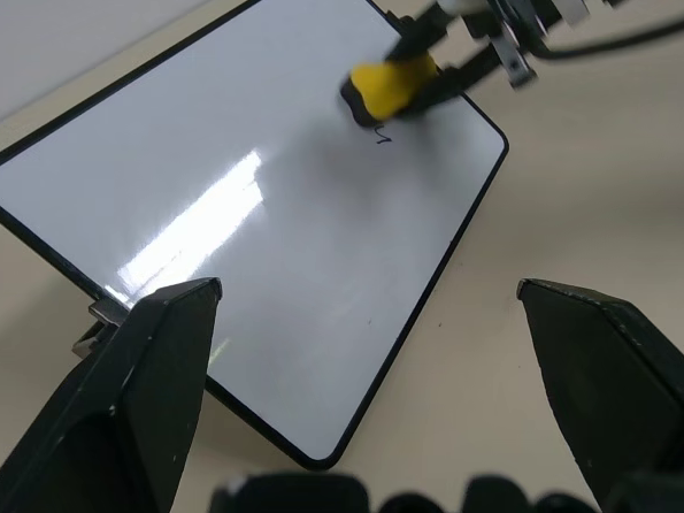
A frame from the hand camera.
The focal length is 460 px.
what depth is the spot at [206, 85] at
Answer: 24 cm.
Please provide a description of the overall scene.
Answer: A whiteboard with a black border lies on a pale beige surface, and bright light reflects from its glossy face. Near the top, a dark mechanical gripper holds a yellow and black object over the board, close to a small dark mark. Two dark gripper fingers appear in the foreground at the lower left and lower right.
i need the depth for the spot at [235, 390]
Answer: 19 cm.
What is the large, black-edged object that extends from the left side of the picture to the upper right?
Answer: It is a whiteboard with a glossy white surface.
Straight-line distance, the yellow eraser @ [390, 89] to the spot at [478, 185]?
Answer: 9 cm.
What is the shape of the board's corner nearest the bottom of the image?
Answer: Rounded
